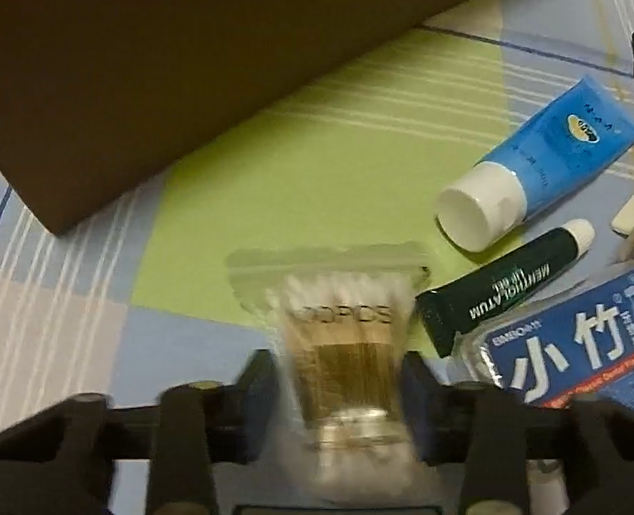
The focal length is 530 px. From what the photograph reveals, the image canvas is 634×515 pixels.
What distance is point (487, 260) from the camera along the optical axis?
0.20 m

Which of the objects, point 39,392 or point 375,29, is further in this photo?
point 375,29

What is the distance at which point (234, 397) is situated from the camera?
0.342 ft

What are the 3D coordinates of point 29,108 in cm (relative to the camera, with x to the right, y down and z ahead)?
(-8.7, -4.4, 14.0)

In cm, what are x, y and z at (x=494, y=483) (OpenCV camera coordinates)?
(2.5, 3.2, 6.8)

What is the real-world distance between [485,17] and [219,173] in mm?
173

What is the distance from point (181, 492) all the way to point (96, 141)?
14.0 centimetres

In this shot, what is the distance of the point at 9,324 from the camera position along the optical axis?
18.1 cm

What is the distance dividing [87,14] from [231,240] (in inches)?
3.97

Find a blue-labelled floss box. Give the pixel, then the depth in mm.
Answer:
[592, 347], 156 mm

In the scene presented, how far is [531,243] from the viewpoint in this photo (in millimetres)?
193

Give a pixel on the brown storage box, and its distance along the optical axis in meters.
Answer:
[213,11], 0.159 meters

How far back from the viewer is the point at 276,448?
163mm

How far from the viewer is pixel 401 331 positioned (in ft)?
0.51

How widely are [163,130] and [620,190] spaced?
20.5 cm

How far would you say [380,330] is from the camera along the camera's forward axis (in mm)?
153

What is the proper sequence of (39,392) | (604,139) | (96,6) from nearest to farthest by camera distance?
(96,6) < (39,392) < (604,139)

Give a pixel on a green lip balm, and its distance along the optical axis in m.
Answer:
(506, 286), 0.185 m

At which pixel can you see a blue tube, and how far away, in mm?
(549, 155), 200 mm

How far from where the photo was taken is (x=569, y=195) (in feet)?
0.72

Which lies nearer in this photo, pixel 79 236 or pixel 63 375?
pixel 63 375
